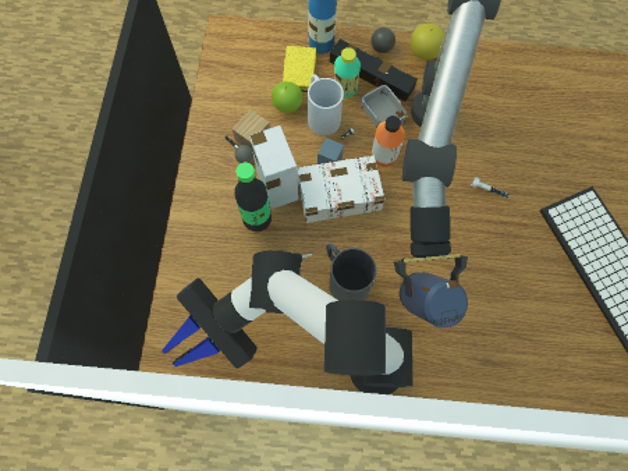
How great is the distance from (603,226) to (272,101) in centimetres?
74.7

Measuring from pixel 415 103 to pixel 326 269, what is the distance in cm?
41.6

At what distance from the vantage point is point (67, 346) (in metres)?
1.053

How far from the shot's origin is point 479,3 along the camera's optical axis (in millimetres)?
894

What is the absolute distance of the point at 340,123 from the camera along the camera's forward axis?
1.249 metres

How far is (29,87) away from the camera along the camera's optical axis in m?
2.148

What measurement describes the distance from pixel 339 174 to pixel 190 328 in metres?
0.422

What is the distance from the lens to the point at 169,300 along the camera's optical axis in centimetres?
112.5

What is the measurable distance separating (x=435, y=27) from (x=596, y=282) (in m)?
0.644

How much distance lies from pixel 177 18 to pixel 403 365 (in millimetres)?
1869

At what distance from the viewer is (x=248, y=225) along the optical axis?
114.2 cm

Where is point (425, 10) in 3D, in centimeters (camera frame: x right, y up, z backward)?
(45.3, 91.4, -227.6)

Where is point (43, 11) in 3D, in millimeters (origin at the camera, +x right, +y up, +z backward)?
(-1072, 888, -2259)

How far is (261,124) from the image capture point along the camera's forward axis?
3.917 ft

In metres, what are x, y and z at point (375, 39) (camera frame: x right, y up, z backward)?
(0.139, 0.443, -1.273)

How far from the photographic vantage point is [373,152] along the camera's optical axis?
3.928 feet

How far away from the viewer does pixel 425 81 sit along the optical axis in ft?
3.697
